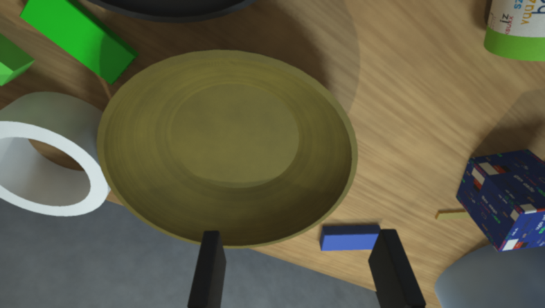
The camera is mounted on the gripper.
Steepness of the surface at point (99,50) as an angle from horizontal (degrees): 0
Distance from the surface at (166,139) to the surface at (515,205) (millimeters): 321
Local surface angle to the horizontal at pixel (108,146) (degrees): 76
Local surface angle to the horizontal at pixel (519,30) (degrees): 64
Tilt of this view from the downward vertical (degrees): 38
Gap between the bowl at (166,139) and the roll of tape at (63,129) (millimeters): 4
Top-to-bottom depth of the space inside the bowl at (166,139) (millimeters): 48
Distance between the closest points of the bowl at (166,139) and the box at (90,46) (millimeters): 27
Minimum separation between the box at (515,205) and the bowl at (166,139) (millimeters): 147
